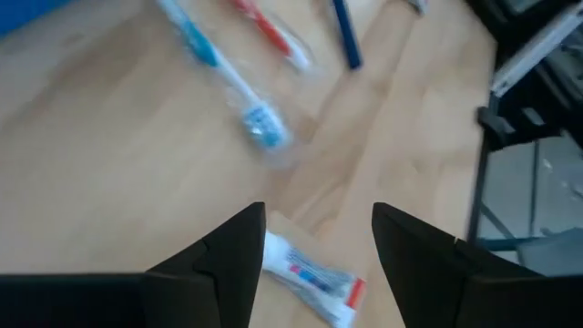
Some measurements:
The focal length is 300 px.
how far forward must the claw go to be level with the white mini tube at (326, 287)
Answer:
1.9 inches
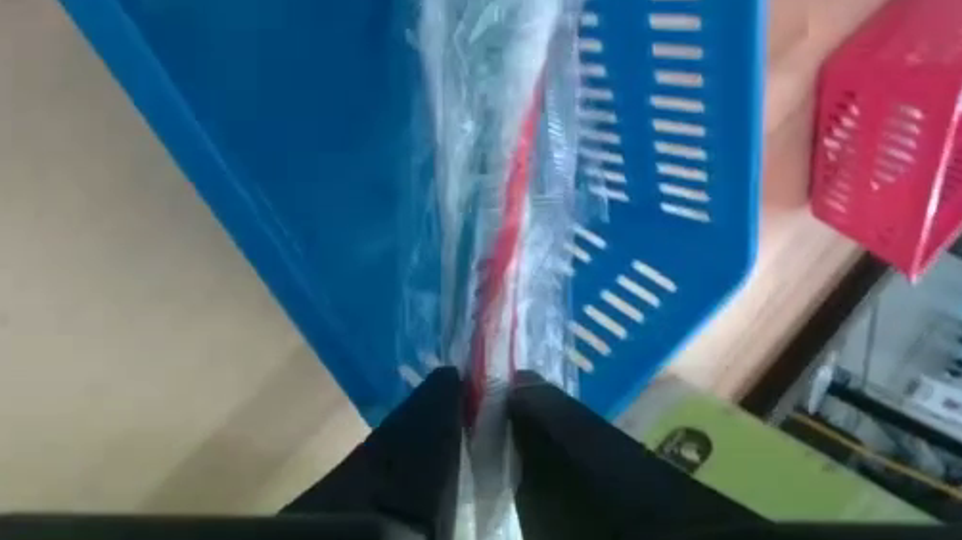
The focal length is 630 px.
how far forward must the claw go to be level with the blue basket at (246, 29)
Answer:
1.4 inches
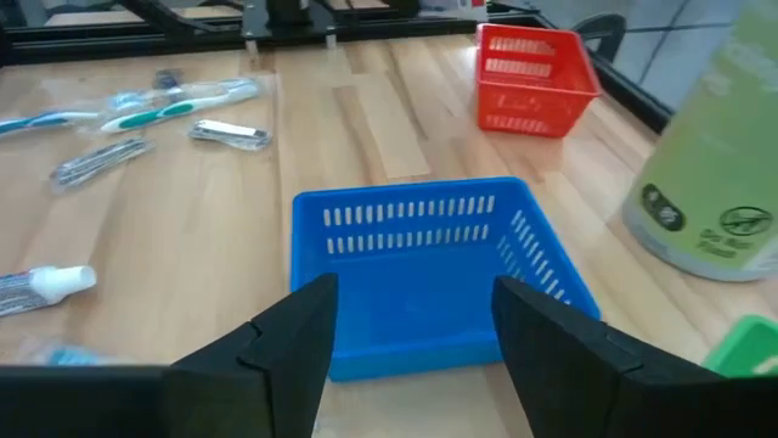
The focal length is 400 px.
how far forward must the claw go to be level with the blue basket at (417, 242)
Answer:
6.6 inches
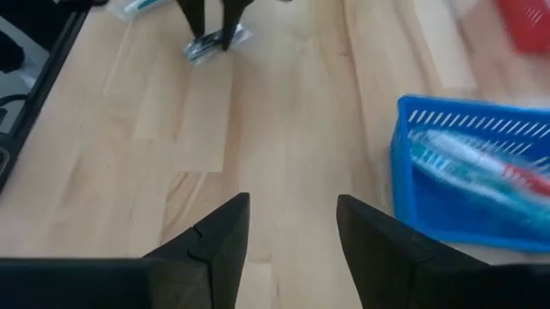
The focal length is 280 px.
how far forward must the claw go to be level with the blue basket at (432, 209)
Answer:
4.4 inches
